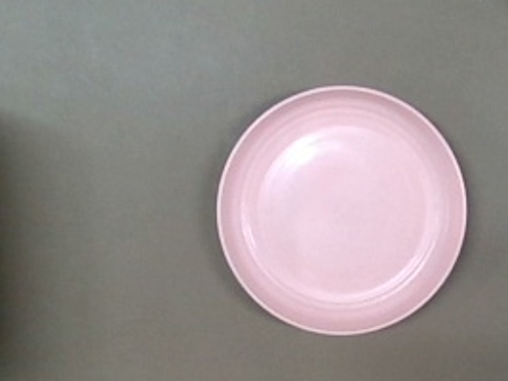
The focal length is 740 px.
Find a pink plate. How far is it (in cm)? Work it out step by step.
Position in the image: (341, 210)
Endpoints: (217, 210), (467, 210)
Apparent span = 467 - 217 = 250 px
Physical span ≈ 20.2 cm
Depth = focal length * physical span / apparent span = 740 * 20.2 / 250 = 59.8 cm
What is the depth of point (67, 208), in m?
0.62
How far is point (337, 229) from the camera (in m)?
0.61
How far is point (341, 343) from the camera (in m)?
0.63
